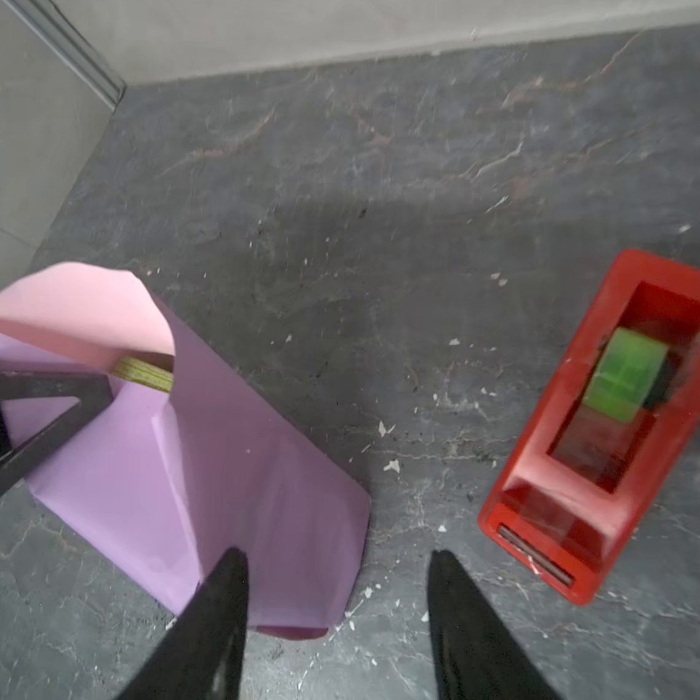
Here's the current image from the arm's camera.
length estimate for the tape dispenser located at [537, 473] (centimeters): 14.4
